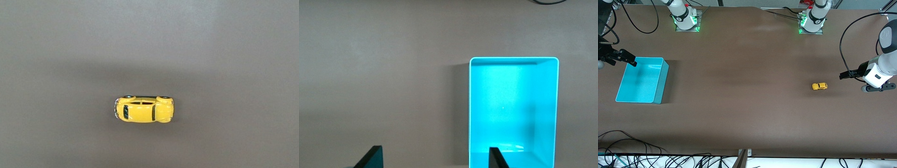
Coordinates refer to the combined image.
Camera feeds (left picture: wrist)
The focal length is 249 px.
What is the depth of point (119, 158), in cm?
50.4
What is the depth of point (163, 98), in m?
0.456
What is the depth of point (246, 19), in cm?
43.6
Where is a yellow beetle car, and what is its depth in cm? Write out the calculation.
Position in the image: (144, 110)
Endpoints: (114, 109), (173, 109)
Apparent size = 173 − 114 = 59 px
True size ≈ 10.9 cm
Distance = focal length × true size / apparent size = 249 × 10.9 / 59 = 46.0 cm
